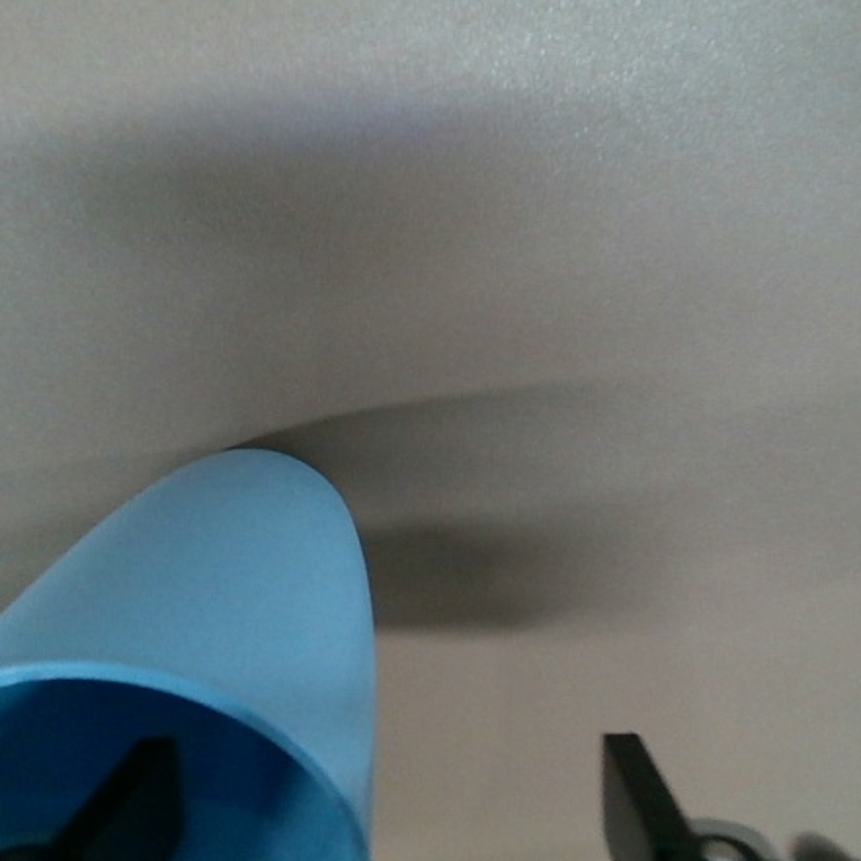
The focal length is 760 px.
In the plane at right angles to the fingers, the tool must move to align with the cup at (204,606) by 2.9 centimetres to the left and 4.1 centimetres up.
